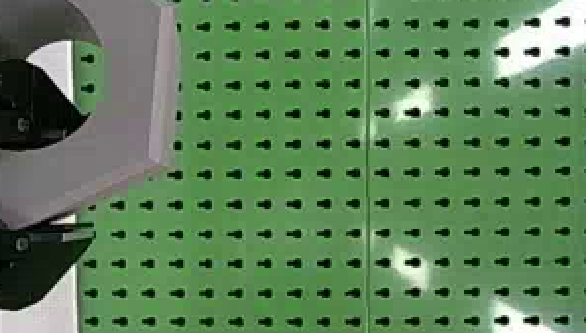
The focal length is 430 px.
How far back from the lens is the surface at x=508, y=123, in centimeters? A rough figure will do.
about 73 centimetres

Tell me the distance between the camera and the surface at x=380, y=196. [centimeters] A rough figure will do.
about 72 centimetres

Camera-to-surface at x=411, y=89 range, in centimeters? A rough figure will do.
about 72 centimetres

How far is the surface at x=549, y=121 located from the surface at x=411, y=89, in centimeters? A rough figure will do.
about 24 centimetres

